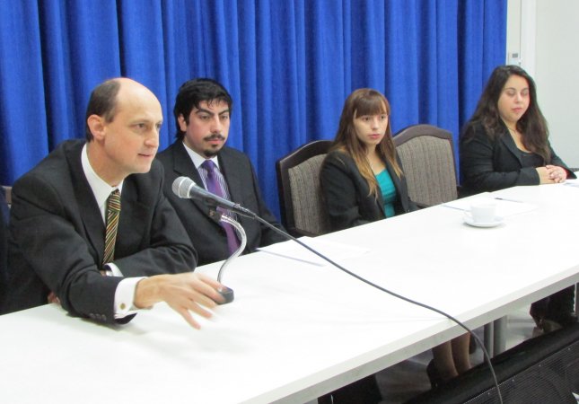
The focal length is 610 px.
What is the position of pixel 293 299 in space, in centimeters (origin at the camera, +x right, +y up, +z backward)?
(1, -22, -134)

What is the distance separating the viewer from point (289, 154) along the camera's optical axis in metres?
2.51

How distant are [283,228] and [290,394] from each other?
142 cm

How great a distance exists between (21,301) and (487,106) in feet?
7.60

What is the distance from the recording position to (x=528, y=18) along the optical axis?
4.16 m

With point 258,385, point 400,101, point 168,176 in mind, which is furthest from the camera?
point 400,101

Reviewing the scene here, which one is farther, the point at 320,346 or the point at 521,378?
the point at 521,378

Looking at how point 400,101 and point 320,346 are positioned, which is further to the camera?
point 400,101

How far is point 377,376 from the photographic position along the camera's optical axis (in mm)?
2396

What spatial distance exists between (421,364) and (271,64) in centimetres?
148

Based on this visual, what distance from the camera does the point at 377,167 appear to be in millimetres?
2625

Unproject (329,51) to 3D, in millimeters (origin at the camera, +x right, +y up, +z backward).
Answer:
(199, 742, -3006)

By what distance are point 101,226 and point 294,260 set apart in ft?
1.67

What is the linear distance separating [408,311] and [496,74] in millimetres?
2057

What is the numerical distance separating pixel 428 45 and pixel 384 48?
323 mm

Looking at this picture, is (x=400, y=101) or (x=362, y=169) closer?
(x=362, y=169)

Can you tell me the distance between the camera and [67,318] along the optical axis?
1269mm

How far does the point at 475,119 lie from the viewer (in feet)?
9.78

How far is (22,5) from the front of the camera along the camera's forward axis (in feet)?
6.82

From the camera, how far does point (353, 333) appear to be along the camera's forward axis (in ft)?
3.75

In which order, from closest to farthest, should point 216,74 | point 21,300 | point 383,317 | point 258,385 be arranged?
point 258,385, point 383,317, point 21,300, point 216,74

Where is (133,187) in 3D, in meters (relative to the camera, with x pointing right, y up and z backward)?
(-0.41, 0.04, -1.59)

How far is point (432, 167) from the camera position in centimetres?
304
